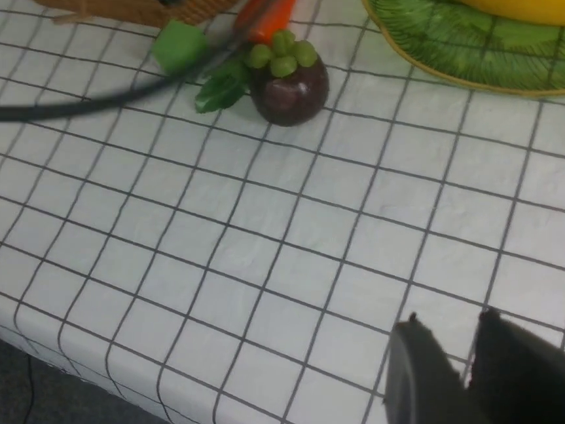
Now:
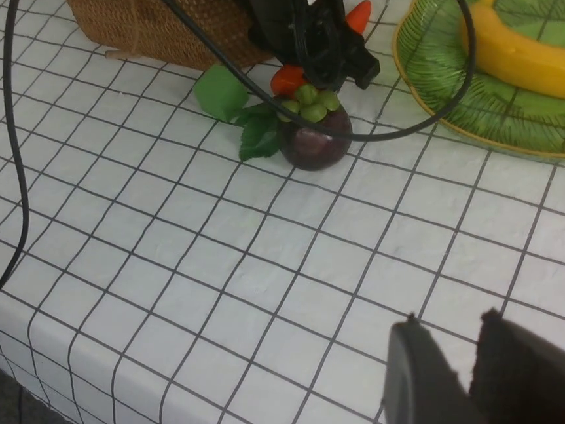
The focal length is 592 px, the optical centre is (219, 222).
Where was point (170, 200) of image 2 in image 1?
[143, 175]
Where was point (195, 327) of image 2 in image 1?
[183, 308]
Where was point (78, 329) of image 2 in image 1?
[64, 319]
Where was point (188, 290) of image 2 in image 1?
[172, 270]
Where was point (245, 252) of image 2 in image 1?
[227, 224]
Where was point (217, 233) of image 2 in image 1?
[196, 206]
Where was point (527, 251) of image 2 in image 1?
[518, 198]
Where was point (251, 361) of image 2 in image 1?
[242, 339]
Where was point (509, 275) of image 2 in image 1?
[501, 226]
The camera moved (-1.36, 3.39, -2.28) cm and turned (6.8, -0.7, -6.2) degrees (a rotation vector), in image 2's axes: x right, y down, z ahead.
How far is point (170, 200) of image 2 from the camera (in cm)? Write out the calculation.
In image 1: (143, 175)
Lens distortion: small
Without the rotation = (143, 175) rotated by (-6.8, 0.7, 6.2) degrees = (152, 238)
Shift in y = 238 - 200 = 38 px
Pixels from centre = 238 - 222 = 16 px
Depth = (focal length · move down - pixels from centre · move ahead) / shift = (592 · 3.39 - 16 · (-2.28)) / 38 = (2006.88 - (-36.48)) / 38 = 2043.36 / 38 = 53.8 cm
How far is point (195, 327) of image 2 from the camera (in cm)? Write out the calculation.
In image 1: (183, 308)
Lens distortion: small
Without the rotation = (183, 308) rotated by (-6.8, 0.7, 6.2) degrees = (176, 377)
Shift in y = 377 - 327 = 50 px
Pixels from centre = 377 - 222 = 155 px
Depth = (focal length · move down - pixels from centre · move ahead) / shift = (592 · 3.39 - 155 · (-2.28)) / 50 = (2006.88 - (-353.4)) / 50 = 2360.28 / 50 = 47.2 cm
